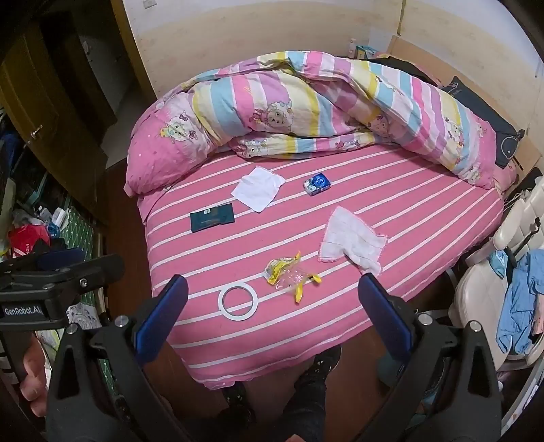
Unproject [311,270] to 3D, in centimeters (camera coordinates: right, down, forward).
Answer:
(10.2, 13.6, 54.2)

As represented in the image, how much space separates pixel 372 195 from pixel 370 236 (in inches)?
6.38

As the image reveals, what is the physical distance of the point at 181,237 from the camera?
1.982 feet

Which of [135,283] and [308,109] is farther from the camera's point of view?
[135,283]

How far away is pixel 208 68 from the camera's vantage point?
1.267 m

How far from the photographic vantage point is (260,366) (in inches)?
18.02

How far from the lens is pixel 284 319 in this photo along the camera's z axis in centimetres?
48.5

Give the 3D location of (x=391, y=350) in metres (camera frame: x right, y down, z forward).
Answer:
(0.058, 0.064, 0.076)

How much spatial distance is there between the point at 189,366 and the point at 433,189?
1.041 meters

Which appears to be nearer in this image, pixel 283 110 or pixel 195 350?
pixel 195 350

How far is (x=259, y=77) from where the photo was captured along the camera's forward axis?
0.570 meters

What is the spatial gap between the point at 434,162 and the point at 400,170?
0.218m

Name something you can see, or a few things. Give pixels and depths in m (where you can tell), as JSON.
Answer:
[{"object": "small blue pack", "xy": [317, 184], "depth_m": 0.653}, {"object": "white ring", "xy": [237, 301]}, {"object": "white tissue", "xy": [258, 188], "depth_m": 0.678}, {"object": "dark green packet", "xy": [213, 217], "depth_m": 0.631}, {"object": "pink striped bed", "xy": [408, 211], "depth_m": 0.613}, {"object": "white chair", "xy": [483, 299]}]

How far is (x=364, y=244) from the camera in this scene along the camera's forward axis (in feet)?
1.831

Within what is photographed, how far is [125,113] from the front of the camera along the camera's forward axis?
81.77 inches

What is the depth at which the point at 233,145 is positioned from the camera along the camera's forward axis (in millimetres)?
722

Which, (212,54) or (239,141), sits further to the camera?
(212,54)

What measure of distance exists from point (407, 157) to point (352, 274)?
590 mm
